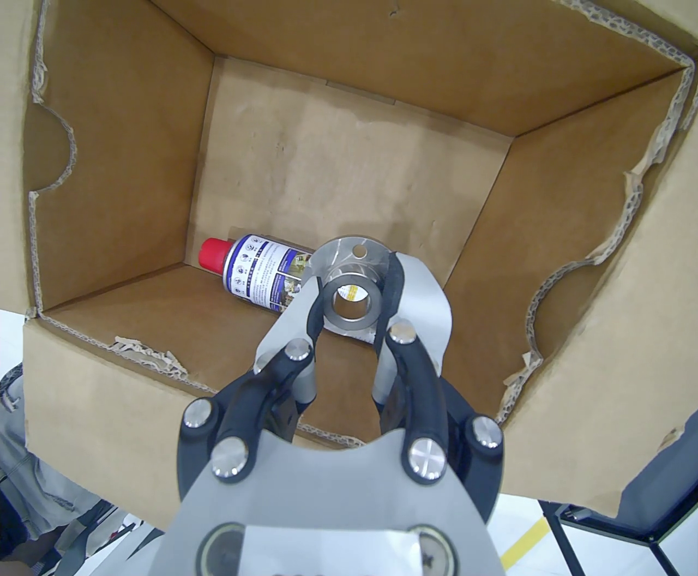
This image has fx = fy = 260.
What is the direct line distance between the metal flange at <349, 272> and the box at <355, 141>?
176 mm
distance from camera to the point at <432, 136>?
232 mm
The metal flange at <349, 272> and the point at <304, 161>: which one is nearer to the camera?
the metal flange at <349, 272>
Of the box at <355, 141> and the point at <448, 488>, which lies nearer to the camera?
the point at <448, 488>
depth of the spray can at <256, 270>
223 mm
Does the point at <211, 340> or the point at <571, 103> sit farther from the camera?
the point at <211, 340>
